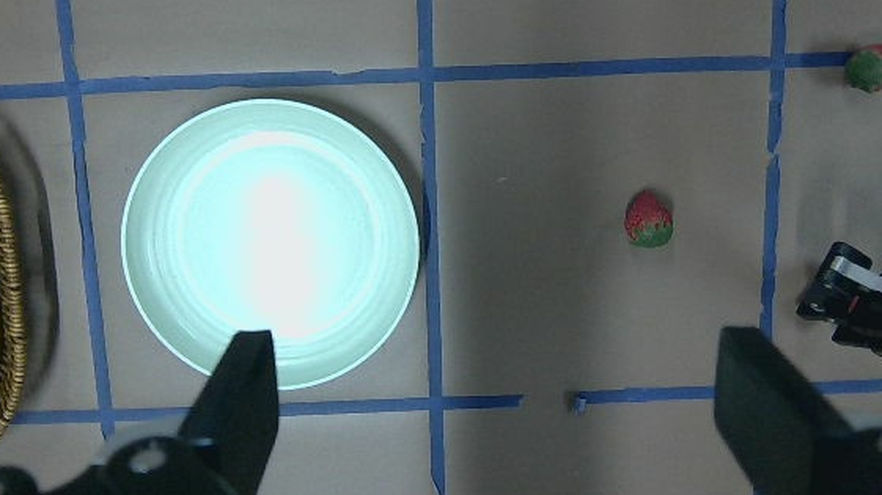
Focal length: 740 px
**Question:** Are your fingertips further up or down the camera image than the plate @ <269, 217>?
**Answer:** down

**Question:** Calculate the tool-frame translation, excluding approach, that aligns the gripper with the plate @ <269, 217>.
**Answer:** left by 13.6 centimeters; down by 6.1 centimeters

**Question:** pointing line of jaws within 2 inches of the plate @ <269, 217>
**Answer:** no

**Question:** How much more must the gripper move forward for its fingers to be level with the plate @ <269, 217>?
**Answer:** about 33.2 centimeters

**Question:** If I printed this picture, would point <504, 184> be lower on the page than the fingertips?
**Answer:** no

